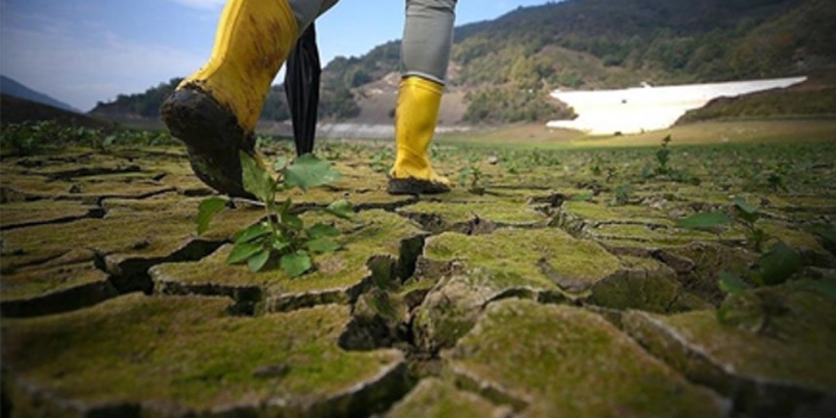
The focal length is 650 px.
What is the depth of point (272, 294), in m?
0.903
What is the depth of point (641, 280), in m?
1.028
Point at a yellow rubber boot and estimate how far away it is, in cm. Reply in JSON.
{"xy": [417, 138], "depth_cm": 177.0}
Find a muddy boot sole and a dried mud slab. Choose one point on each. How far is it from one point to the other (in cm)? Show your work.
Muddy boot sole: pixel (209, 138), depth ≈ 118.8 cm
Dried mud slab: pixel (531, 278), depth ≈ 96.7 cm
Difference in the image plane ≈ 59.9 cm
Depth difference = 118.8 - 96.7 = 22.1 cm
Total distance = √(difference in the image plane² + depth difference²) = √(59.9² + 22.1²) = 63.8 cm
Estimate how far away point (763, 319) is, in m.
0.758
